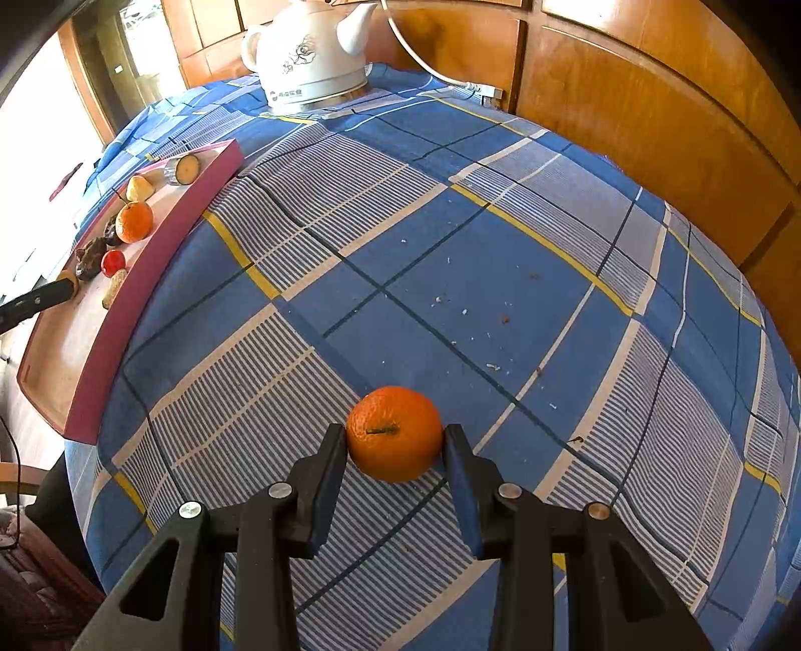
Which horizontal direction does the mandarin take toward the tray at (150, 261) in this image, right or left?
left
In image coordinates, must the striped cloth at (501, 281) move up or down to reach the mandarin?
down
If the robot picked up the tray at (150, 261), which horizontal direction would it need to carry it to reach the striped cloth at (501, 281)?
right
Would the gripper, opening to 6 cm, be wide enough for the mandarin?
yes
The tray at (150, 261) is the goal; which way does the mandarin move relative to the camera: farther or closer?
farther
When the striped cloth at (501, 281) is the comparison point, does the mandarin sit farther from the camera or closer to it?
closer
On screen, is the tray at (150, 261) positioned down or up compared with the mandarin?
up
